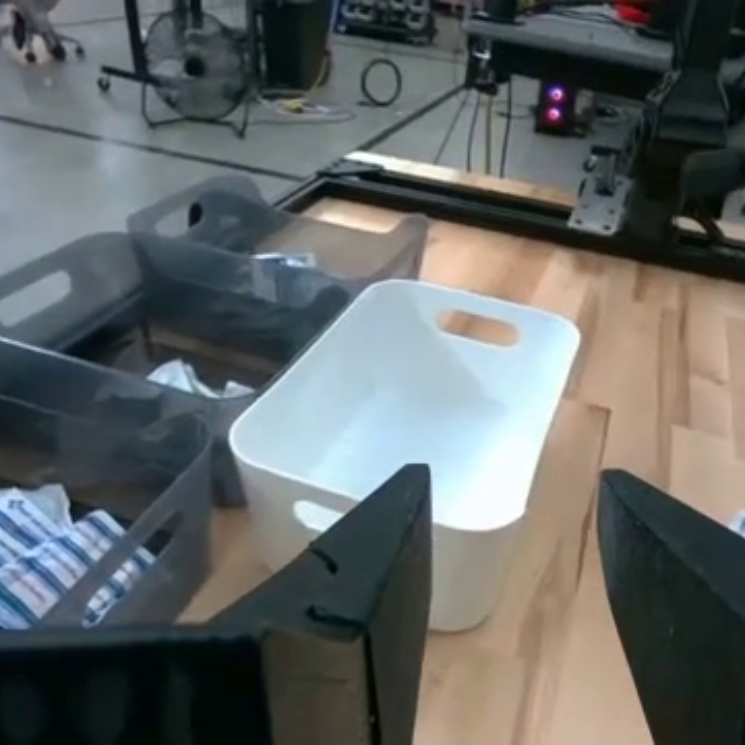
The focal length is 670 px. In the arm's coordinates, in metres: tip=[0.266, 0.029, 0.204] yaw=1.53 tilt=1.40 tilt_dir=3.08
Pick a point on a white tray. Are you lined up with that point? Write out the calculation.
White tray: pixel (412, 414)
Where the gripper would land, going straight down: below the picture
Error right in the picture ~ -0.021 m
Error up in the picture ~ 0.292 m
Picture right, in the arm's axes = (cos(yaw), sin(yaw)) = (cos(1.53), sin(1.53)) = (0.041, 0.999)
Picture up, in the arm's axes = (-sin(yaw), cos(yaw)) = (-0.999, 0.041)
Move = error right * picture right + error up * picture up = -0.021 * (0.041, 0.999) + 0.292 * (-0.999, 0.041) = (-0.293, -0.009) m
Goal = tip + move = (0.266, 0.029) + (-0.293, -0.009) = (-0.027, 0.020) m
Length of the move = sqrt((-0.293)**2 + (-0.009)**2) = 0.293 m
Lined up (within 0.02 m)? 0.293 >= 0.02, so no
